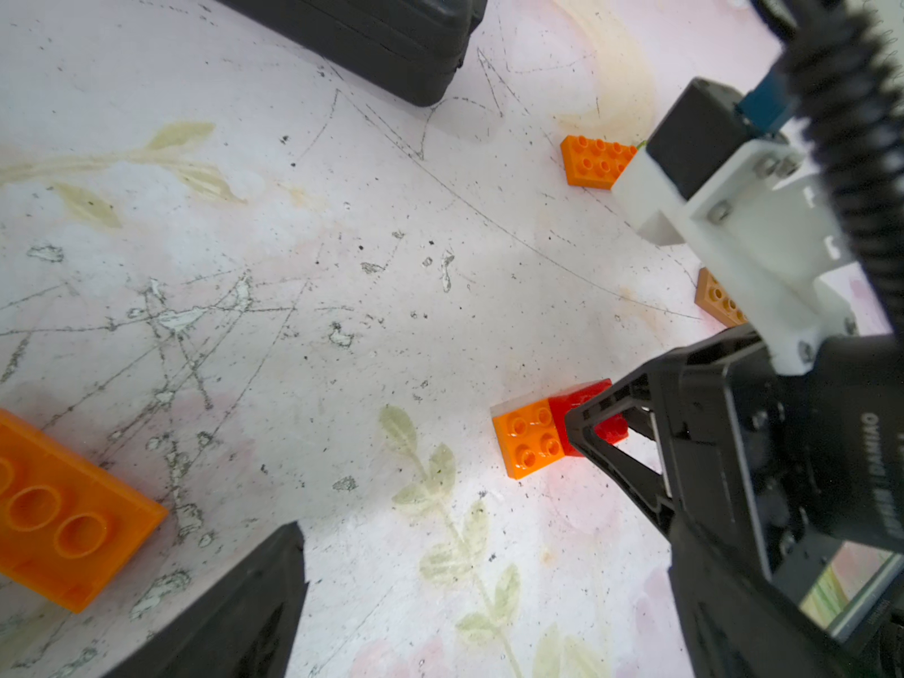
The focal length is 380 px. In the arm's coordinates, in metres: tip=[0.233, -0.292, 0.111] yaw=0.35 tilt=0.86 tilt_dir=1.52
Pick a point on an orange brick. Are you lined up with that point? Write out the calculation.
Orange brick: pixel (596, 161)
Going straight down, the gripper lands at: (404, 504)
Offset right in the picture ≈ 0.122 m
Offset up in the picture ≈ 0.211 m
Picture right, in the arm's axes = (cos(yaw), sin(yaw)) = (cos(0.35), sin(0.35)) = (0.939, 0.343)
Picture up, in the arm's axes = (-sin(yaw), cos(yaw)) = (-0.343, 0.939)
Move = offset right × picture right + offset up × picture up = 0.122 × (0.939, 0.343) + 0.211 × (-0.343, 0.939) = (0.042, 0.240) m
Target = tip + move = (0.233, -0.292) + (0.042, 0.240) = (0.275, -0.052) m
Distance to move = √(0.042² + 0.240²) = 0.244 m
Lined up (within 0.02 m)? 0.244 ≥ 0.02, so no
